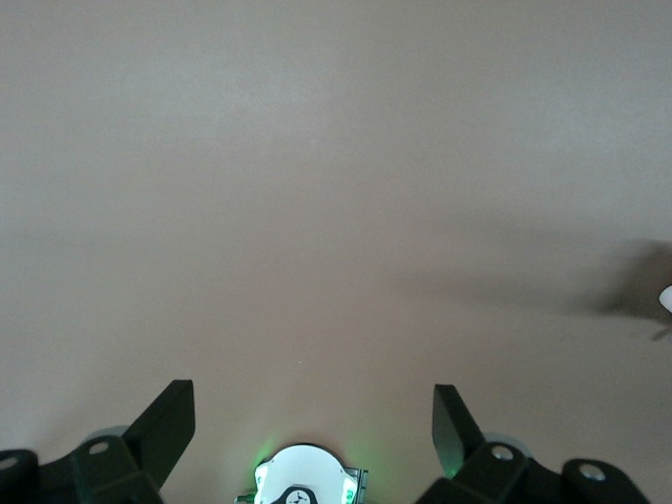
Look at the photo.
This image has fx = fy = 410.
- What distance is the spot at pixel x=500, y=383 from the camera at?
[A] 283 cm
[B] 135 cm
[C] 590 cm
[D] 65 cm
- D
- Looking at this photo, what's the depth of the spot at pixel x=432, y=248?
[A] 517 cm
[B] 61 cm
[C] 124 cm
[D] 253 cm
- B
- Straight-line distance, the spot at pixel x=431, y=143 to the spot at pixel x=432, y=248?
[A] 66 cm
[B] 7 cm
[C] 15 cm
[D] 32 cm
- C
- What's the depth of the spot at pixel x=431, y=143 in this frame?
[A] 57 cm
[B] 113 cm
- A
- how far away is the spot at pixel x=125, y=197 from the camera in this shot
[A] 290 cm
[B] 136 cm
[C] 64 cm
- C
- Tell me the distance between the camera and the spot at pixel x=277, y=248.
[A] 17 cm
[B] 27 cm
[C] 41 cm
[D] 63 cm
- D
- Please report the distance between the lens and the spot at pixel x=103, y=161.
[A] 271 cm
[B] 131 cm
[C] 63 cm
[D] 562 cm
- C
